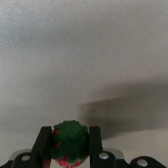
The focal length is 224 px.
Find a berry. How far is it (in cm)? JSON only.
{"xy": [69, 143], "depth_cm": 14.3}
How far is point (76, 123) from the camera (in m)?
0.157
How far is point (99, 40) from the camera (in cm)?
15.9
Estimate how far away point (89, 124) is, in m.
0.178
